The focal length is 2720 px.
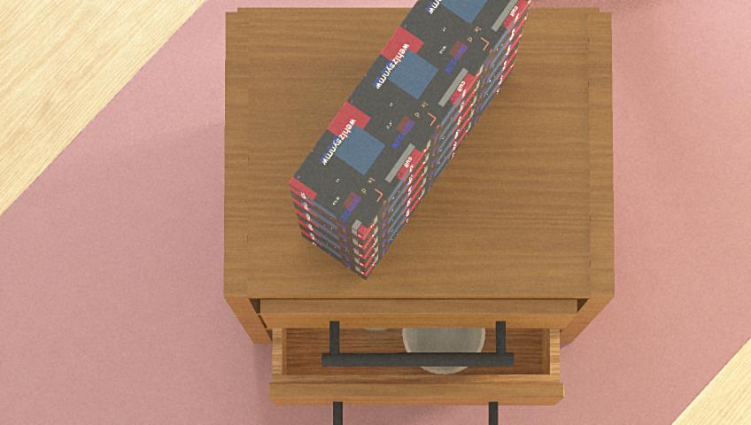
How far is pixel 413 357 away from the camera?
2.12 m

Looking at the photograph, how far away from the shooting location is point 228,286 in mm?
2042

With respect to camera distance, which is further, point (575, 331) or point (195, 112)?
point (195, 112)

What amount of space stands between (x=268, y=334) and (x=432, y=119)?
707mm

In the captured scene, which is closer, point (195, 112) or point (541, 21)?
point (541, 21)

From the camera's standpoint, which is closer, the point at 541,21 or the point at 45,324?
the point at 541,21

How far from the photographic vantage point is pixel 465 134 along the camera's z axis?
2.02 meters

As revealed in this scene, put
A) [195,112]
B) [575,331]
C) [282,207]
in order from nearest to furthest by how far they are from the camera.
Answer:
[282,207] < [575,331] < [195,112]

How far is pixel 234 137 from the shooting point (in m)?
2.06

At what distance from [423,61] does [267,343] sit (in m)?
0.80

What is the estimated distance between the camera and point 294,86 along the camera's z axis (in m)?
2.06

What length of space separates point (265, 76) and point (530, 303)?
265mm

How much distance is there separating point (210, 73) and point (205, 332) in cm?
24.3

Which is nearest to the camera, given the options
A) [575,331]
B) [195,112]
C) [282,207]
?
[282,207]

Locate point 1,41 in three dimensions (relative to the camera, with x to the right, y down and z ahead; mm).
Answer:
(-459, -210, 3329)

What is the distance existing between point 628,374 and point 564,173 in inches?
19.55

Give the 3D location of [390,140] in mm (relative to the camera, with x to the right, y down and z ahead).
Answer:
(10, -46, 1748)

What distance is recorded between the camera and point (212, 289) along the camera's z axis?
8.259 feet

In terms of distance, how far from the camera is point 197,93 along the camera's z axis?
2.54 metres

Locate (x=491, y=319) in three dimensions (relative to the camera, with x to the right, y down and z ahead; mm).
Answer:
(90, 83, 2104)

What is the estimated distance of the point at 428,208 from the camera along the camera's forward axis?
6.724 feet

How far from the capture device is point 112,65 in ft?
10.91

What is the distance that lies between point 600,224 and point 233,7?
0.62 metres
